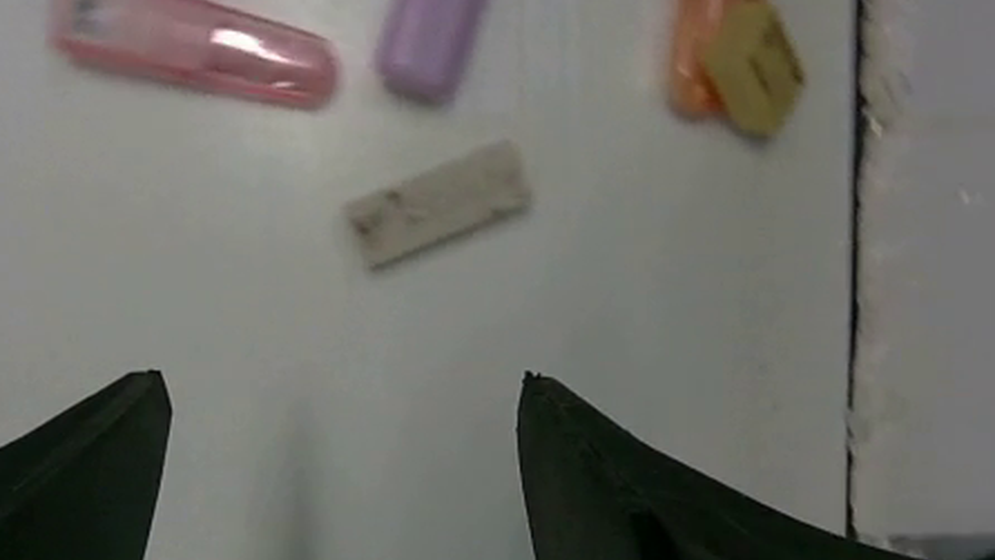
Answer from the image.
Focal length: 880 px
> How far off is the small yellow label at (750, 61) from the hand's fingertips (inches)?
approx. 6.4 in
